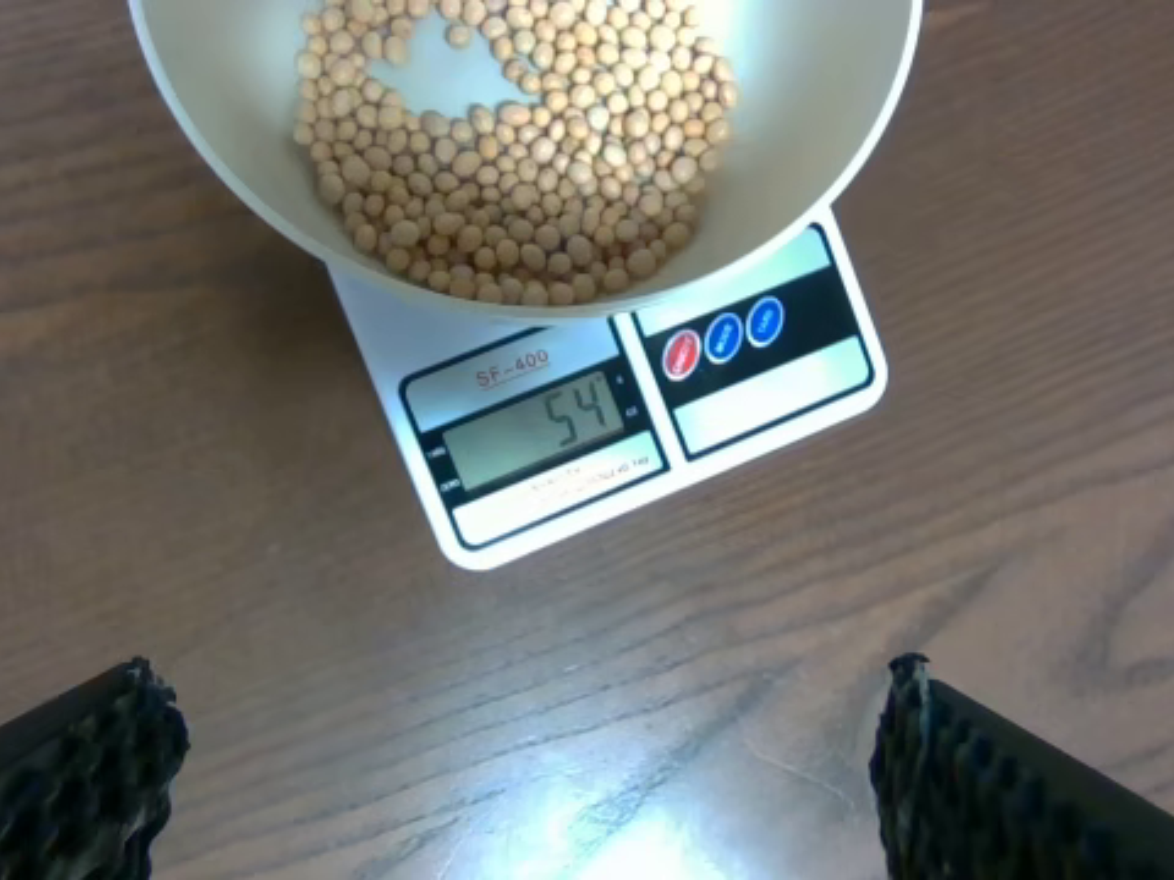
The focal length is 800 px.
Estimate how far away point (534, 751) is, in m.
0.25
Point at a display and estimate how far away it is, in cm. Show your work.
Position in the image: (563, 419)
Endpoints: (454, 461), (612, 400)
Size in the image = √((612 - 454)² + (461 - 400)²) = 169 px
Actual size ≈ 5.2 cm
Distance = focal length · actual size / size in the image = 800 · 5.2 / 169 = 24.6 cm
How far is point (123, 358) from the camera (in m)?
0.25
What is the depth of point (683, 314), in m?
0.25
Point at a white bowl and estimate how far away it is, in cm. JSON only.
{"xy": [818, 52], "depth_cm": 22.2}
